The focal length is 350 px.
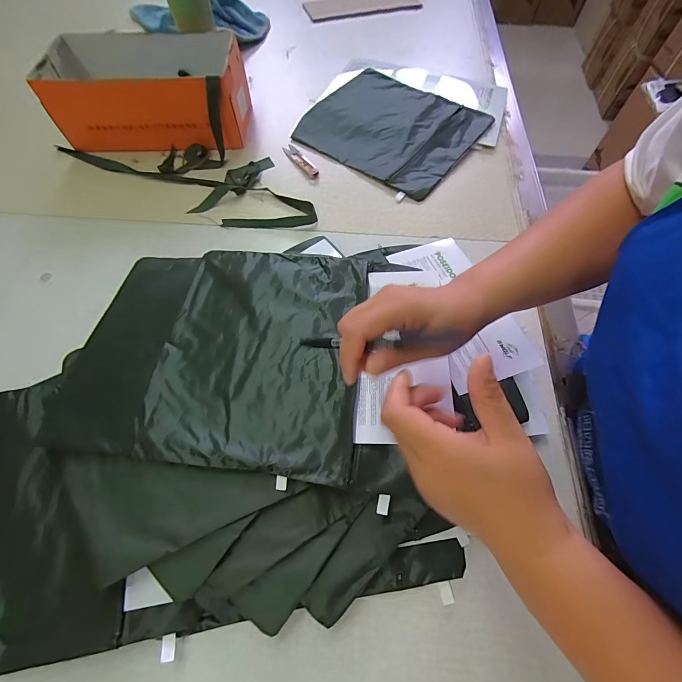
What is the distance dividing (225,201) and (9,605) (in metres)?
0.536

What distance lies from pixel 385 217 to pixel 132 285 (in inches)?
14.97

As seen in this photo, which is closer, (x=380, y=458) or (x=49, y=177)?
(x=380, y=458)

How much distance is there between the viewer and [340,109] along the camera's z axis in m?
0.676

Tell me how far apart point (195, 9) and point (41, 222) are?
422 mm

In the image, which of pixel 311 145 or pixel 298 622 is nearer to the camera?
pixel 298 622

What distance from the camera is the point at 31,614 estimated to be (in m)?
0.316

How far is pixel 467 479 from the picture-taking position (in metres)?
0.205

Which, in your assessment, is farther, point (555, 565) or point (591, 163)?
point (591, 163)

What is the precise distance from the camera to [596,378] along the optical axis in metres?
0.220

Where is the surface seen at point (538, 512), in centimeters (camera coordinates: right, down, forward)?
(11.2, 9.7, 19.7)

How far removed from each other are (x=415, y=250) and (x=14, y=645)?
0.573 meters

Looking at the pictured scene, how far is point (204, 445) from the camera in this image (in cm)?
34.4

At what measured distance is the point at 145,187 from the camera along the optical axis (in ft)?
1.919

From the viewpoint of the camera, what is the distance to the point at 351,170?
1.954 feet

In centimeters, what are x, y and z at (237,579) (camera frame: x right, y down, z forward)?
(-9.0, 20.7, 30.3)

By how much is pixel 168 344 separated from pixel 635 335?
417 mm

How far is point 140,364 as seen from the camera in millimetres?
395

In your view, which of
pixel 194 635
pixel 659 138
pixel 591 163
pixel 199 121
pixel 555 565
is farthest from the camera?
pixel 591 163

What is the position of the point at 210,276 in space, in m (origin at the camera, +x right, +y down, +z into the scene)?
(-0.165, -0.083, 0.444)

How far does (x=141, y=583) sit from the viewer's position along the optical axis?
31.3cm

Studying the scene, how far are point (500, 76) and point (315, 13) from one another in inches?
19.42

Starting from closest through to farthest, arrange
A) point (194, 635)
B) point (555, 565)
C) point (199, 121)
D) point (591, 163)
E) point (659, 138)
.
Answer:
point (555, 565) < point (659, 138) < point (194, 635) < point (199, 121) < point (591, 163)
